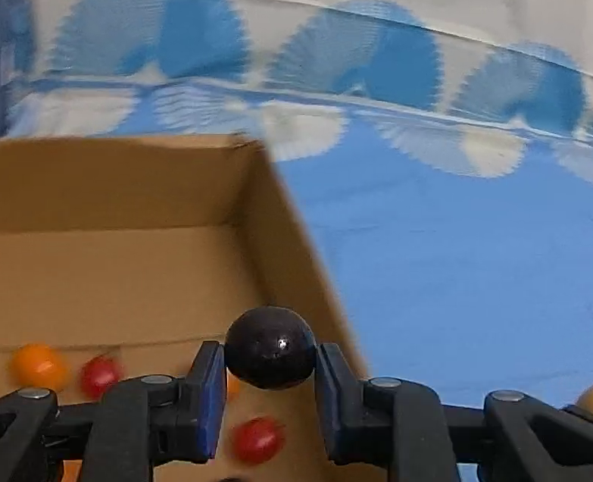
Camera distance of the surface at (439,86), in centimeters? Round it. Number only. Answer: 82
Which is closer: the surface at (210,79), the surface at (436,474)? Answer: surface at (436,474)
What's the distance from my viewpoint to the surface at (143,239), in centimeters? Round it. Number only. Answer: 51
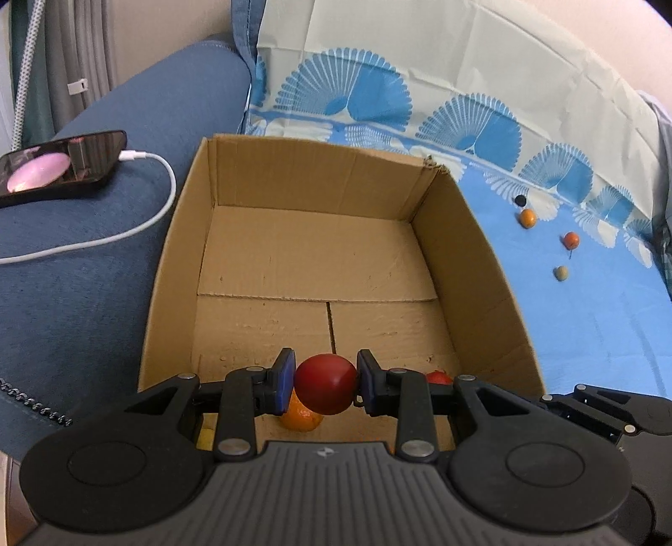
Camera distance of the surface at (85,248), in centimeters? Round it. Number only. Answer: 17
Which is closer: the surface at (502,456), the surface at (296,437)? Answer: surface at (502,456)
What's the distance from my viewpoint to the surface at (246,44), in centimeters? Round it. Number only. Answer: 45
